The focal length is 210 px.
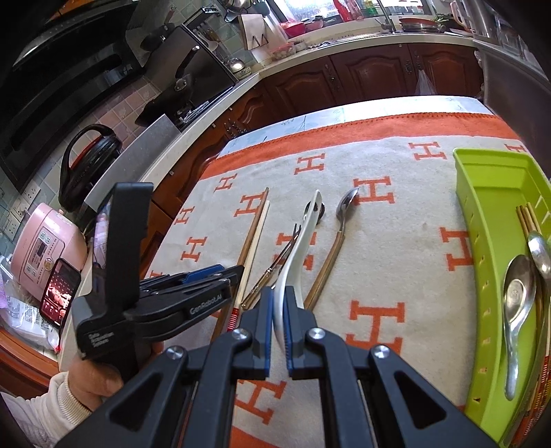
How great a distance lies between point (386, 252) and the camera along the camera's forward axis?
0.171 m

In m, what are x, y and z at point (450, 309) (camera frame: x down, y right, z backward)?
(0.056, 0.134, -0.114)

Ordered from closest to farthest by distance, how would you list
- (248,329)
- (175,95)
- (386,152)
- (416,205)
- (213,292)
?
(248,329), (213,292), (416,205), (386,152), (175,95)

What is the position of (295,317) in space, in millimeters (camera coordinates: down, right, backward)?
(36, 8, -91)

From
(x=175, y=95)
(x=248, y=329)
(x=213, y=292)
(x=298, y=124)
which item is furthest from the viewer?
(x=175, y=95)

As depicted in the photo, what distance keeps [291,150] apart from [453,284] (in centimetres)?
31.8

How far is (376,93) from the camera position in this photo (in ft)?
2.372

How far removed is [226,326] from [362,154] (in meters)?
0.275

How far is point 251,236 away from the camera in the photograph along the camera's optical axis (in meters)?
0.264

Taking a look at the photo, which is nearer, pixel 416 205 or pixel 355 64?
pixel 416 205

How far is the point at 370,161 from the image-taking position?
0.245 meters

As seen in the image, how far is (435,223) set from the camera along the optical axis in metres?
0.159

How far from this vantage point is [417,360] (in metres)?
0.108

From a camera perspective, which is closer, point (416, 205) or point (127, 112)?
point (416, 205)

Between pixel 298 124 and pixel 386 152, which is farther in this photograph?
pixel 298 124

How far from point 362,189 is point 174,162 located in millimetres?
463

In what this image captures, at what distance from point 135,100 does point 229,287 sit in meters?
1.213

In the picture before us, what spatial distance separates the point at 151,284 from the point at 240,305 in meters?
0.093

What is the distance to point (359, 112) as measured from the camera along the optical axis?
0.340 m

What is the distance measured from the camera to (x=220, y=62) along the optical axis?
690mm

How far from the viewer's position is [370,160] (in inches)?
9.66

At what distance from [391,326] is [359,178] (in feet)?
0.570

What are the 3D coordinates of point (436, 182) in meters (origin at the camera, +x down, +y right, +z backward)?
(-0.060, 0.177, -0.180)
